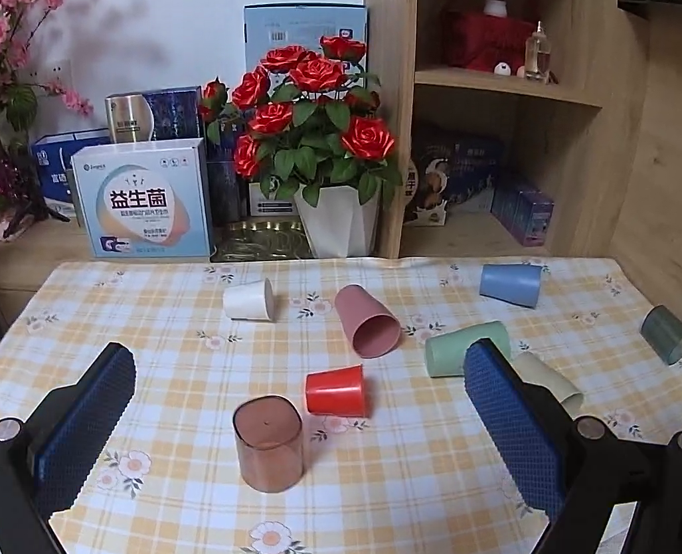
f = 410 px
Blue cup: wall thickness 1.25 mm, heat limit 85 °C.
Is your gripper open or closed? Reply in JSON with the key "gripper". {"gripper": "open"}
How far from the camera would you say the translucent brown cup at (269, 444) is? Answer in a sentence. The camera is separated from the translucent brown cup at (269, 444) by 33.9 cm.
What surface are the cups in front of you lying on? A table with a checked floral cloth
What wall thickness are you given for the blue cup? 1.25 mm
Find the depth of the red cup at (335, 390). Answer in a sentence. The red cup at (335, 390) appears at a camera distance of 44.7 cm.
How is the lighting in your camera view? The scene is evenly lit, with the tabletop bright and the shelf corners a little darker.
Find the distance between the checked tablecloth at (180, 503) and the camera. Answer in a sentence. The estimated depth of the checked tablecloth at (180, 503) from the camera is 35.5 cm.
